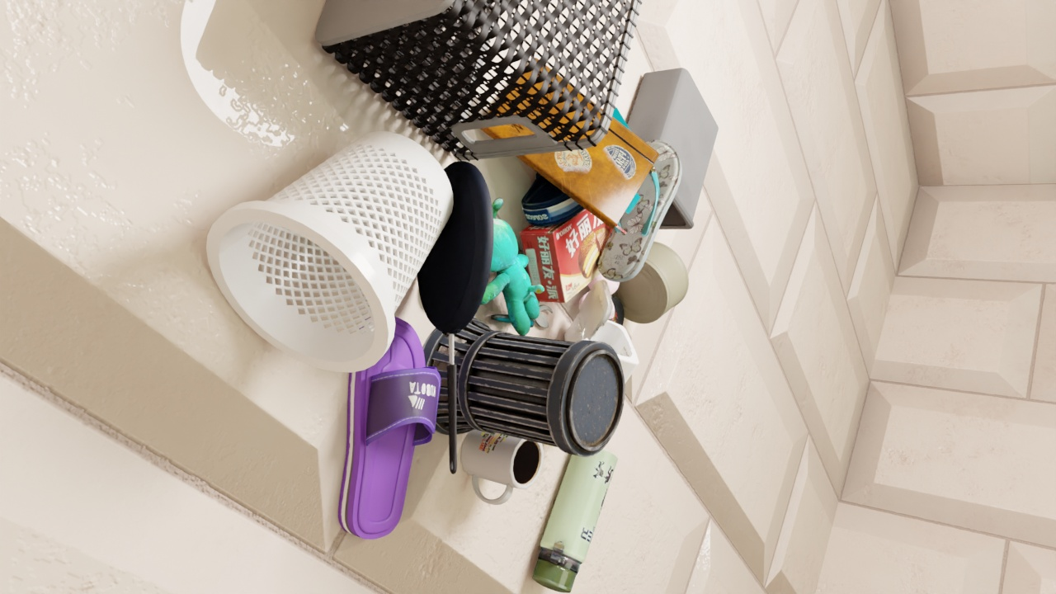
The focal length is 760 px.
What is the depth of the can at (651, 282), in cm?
130.6
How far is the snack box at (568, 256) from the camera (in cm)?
118.1
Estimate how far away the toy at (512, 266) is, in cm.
103.6
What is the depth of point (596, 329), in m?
1.121
